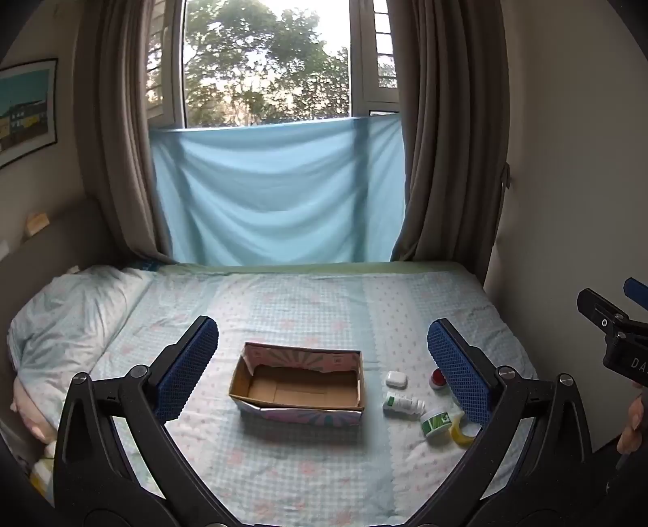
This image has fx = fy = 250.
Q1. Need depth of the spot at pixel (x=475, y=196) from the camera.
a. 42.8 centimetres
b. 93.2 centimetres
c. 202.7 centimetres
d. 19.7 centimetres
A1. b.

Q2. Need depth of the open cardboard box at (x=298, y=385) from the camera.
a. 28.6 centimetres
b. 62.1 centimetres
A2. b.

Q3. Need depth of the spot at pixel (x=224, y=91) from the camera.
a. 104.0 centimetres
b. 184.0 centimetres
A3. a.

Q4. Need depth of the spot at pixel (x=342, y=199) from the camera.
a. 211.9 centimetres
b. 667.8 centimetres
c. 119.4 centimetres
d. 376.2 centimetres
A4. c.

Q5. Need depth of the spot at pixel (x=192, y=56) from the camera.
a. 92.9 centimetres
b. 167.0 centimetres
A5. a.

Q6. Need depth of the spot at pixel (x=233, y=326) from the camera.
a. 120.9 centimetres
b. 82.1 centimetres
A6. b.

